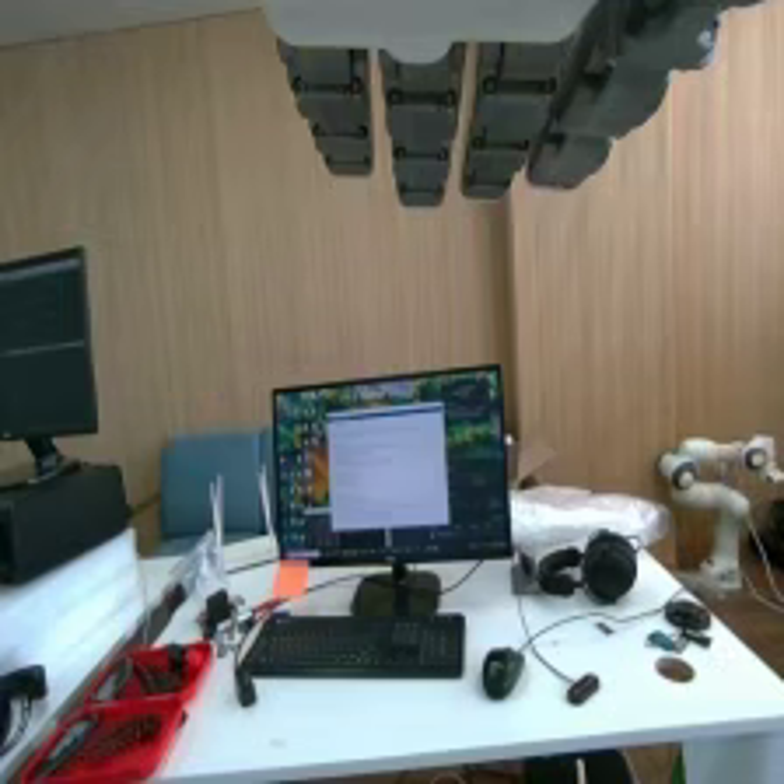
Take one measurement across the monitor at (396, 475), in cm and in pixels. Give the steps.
Physical size ~ 53.8 cm
Edge pixels: (279, 480), (506, 471)
Size in the image = sqrt((506 - 279)**2 + (480 - 471)**2) = 227 px
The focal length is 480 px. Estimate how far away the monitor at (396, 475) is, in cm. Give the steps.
Distance from the camera = focal length * physical size / size in the image = 480 * 53.8 / 227 = 113.8 cm
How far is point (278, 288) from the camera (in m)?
2.760
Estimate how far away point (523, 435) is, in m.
2.587
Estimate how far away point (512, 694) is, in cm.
82.8
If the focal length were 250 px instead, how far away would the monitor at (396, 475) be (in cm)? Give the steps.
Distance from the camera = focal length * physical size / size in the image = 250 * 53.8 / 227 = 59.3 cm
